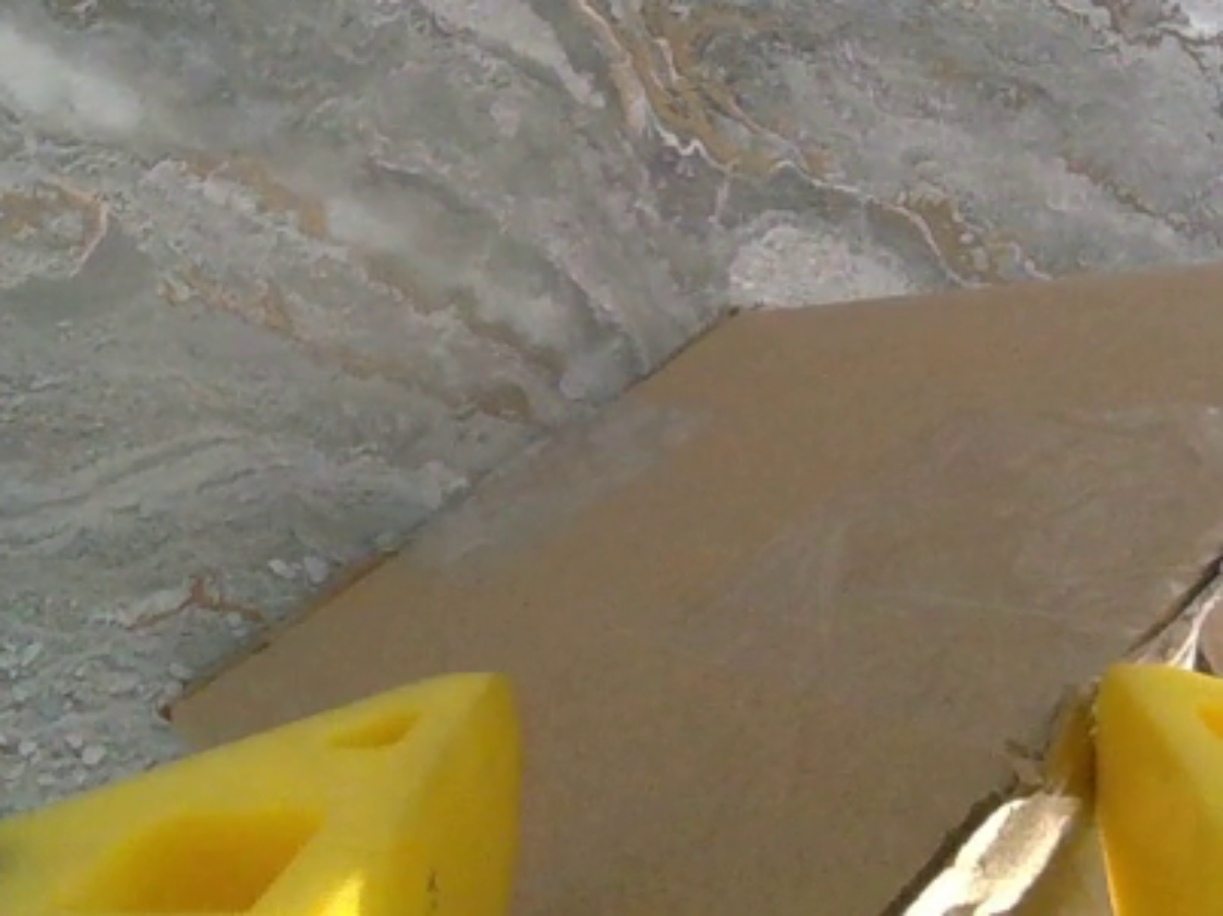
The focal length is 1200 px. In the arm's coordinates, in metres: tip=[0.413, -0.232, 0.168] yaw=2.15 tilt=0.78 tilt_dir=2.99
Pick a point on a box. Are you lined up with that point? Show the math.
Box: pixel (804, 601)
Where the gripper would land if it went straight down: (623, 663)
Error right in the picture ≈ 0.018 m
Error up in the picture ≈ 0.005 m
Picture right, in the arm's axes = (cos(yaw), sin(yaw)) = (cos(2.15), sin(2.15)) = (-0.547, 0.837)
Picture up, in the arm's axes = (-sin(yaw), cos(yaw)) = (-0.837, -0.547)
Move = error right × picture right + error up × picture up = 0.018 × (-0.547, 0.837) + 0.005 × (-0.837, -0.547) = (-0.014, 0.012) m
Goal = tip + move = (0.413, -0.232) + (-0.014, 0.012) = (0.399, -0.220) m
Length of the move = √((-0.014)² + 0.012²) = 0.018 m
Lined up (within 0.02 m)? 0.018 < 0.02, so yes
